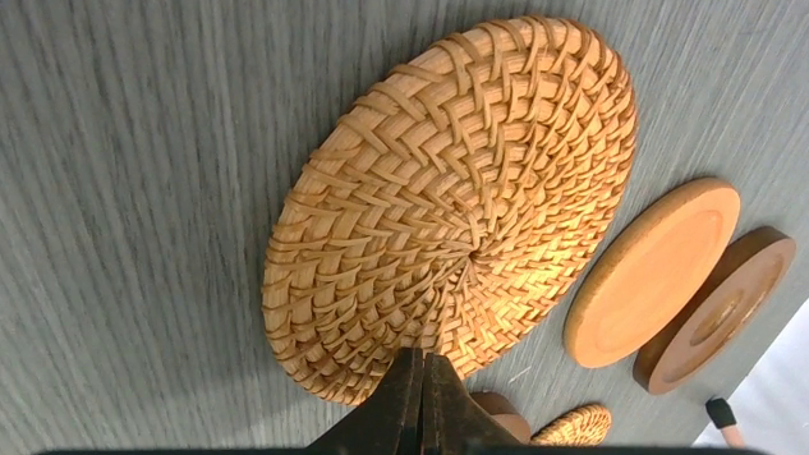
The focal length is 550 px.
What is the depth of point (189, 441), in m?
0.128
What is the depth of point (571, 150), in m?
0.131
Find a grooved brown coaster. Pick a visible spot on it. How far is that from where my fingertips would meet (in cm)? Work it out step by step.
Where the fingertips would meet: at (417, 364), depth ≈ 14.9 cm
Grooved brown coaster: at (454, 198), depth ≈ 11.6 cm
Forward = object depth - fingertip depth = 11.6 - 14.9 = -3.3 cm
Right of the fingertips ≈ 0.8 cm
Down from the fingertips ≈ -3.9 cm
Straight-line distance = √(forward² + right² + down²) = √((-3.3)² + 0.8² + (-3.9)²) = 5.2 cm
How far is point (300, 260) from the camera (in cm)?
10.3
